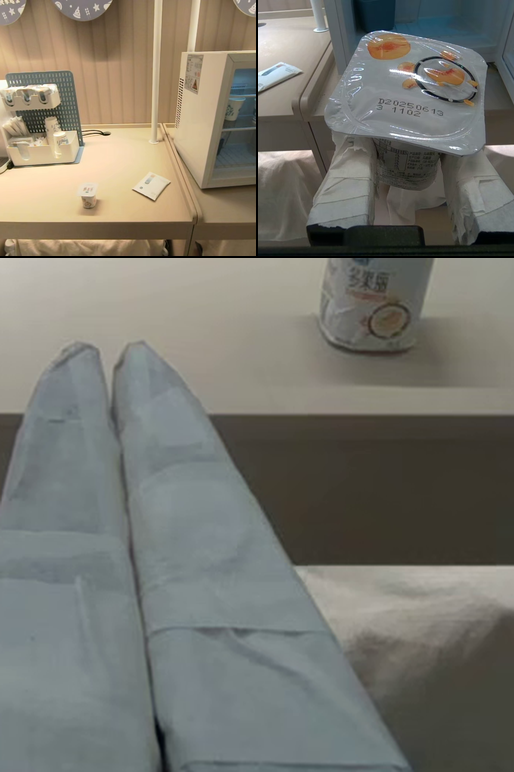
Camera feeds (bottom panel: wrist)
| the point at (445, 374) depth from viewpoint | 48.7 cm |
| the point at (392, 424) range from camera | 45.9 cm |
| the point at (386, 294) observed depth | 46.8 cm |
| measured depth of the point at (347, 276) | 46.8 cm |
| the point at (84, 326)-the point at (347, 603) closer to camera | the point at (84, 326) |
